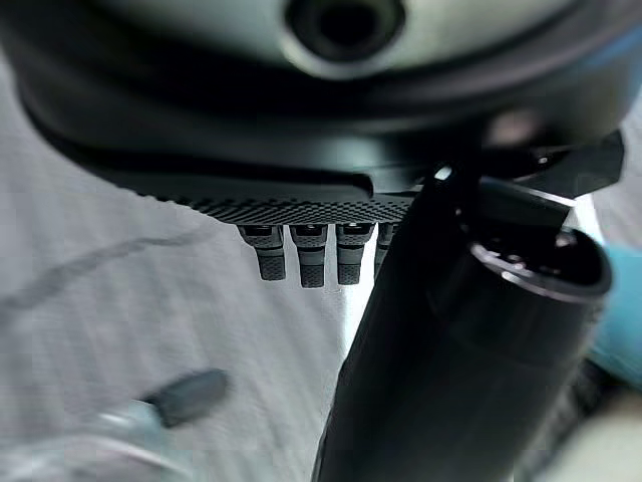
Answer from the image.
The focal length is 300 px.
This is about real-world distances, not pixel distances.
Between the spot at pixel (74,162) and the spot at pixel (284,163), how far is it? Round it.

2 in.

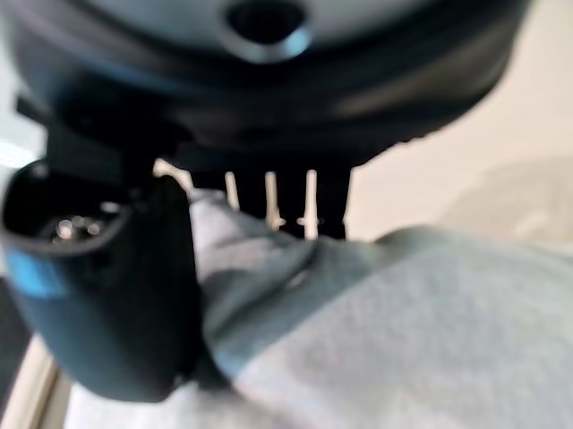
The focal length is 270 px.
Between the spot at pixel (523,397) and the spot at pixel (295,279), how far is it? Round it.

4 in.

